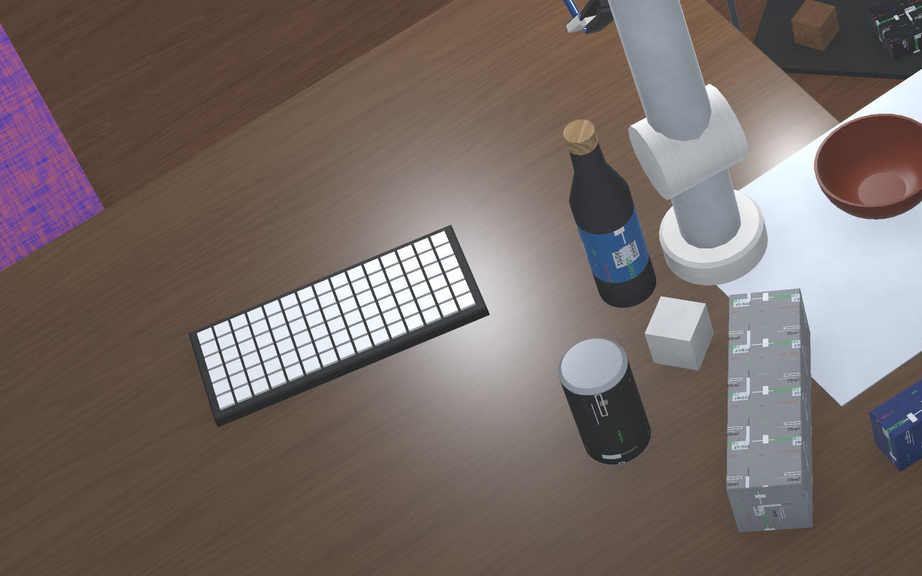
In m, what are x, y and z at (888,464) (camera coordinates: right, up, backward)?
(0.394, -0.163, -2.142)

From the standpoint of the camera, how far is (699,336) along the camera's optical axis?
2254 mm

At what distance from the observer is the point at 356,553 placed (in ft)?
7.321

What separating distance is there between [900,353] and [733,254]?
7.75 inches

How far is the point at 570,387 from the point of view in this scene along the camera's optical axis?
7.016 feet

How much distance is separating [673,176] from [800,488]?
0.331 m

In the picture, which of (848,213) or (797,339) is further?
(848,213)

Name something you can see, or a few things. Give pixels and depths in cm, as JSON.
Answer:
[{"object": "can", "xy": [604, 401], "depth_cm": 213.9}, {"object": "box", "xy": [769, 412], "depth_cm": 212.2}]

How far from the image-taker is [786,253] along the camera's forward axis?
2.329 meters

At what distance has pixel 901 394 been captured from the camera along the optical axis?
2122 millimetres

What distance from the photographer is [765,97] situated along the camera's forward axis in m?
2.474

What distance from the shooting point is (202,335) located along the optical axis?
2.440 m

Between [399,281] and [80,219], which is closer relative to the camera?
[399,281]

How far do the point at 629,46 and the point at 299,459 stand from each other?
0.540 m

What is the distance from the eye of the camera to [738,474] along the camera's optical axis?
2.087 metres

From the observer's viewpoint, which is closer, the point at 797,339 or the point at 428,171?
the point at 797,339

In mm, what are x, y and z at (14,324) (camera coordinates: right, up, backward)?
(-489, -40, -2546)

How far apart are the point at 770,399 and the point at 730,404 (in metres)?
0.037
